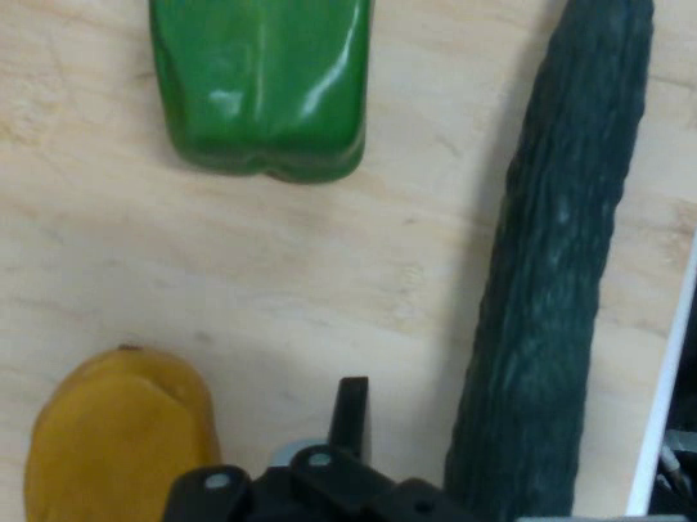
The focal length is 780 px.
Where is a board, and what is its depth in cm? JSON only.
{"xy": [257, 283], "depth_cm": 25.2}
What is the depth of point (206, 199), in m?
0.253
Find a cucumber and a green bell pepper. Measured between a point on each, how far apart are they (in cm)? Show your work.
Cucumber: pixel (553, 283), depth ≈ 22.6 cm
Green bell pepper: pixel (261, 84), depth ≈ 20.3 cm
Difference across the image ≈ 9.5 cm
Depth difference = 22.6 - 20.3 = 2.3 cm
Straight-line distance = √(difference across the image² + depth difference²) = √(9.5² + 2.3²) = 9.8 cm
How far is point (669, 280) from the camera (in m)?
0.265
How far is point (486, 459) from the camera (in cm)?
21.9
